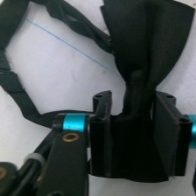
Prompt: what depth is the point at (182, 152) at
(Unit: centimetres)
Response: The point at (182, 152) sits about 7 centimetres away.

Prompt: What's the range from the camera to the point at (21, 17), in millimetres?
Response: Roughly 129 millimetres from the viewpoint.

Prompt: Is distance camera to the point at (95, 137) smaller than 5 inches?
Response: Yep

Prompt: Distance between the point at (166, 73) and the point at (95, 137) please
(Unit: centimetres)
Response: approx 5 centimetres

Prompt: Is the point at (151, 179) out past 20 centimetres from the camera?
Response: Nope

